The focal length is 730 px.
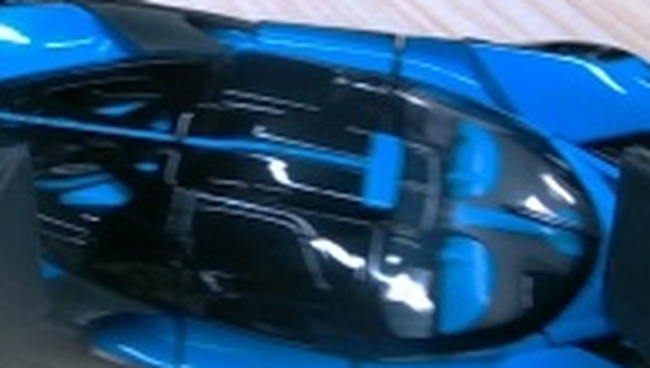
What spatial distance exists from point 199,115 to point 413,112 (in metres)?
0.032

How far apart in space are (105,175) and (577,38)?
10.1 centimetres

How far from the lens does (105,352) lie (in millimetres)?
101

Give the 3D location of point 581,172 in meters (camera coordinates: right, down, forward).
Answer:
(0.038, -0.002, 0.114)

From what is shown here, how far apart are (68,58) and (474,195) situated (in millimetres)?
70

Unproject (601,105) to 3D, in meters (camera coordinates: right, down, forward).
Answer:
(0.043, -0.013, 0.118)

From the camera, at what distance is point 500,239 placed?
0.353 feet

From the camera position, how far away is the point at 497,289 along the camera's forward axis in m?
0.105

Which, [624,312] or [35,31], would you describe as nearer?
[624,312]

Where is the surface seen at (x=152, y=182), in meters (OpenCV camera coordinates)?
(-0.025, 0.000, 0.104)

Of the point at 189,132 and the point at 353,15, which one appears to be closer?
the point at 189,132

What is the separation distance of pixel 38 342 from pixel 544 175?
79 mm

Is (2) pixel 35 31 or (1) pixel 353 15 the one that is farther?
(1) pixel 353 15

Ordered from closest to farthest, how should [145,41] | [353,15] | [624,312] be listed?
[624,312] < [145,41] < [353,15]

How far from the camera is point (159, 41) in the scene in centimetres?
12.0

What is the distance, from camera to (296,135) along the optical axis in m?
0.104

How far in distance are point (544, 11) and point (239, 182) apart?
3.43 inches

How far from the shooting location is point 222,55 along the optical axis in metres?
0.116

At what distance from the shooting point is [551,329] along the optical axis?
104 millimetres

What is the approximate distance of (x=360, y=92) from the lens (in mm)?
111

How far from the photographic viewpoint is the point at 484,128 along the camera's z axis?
4.56 inches

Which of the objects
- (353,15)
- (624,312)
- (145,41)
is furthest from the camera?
(353,15)
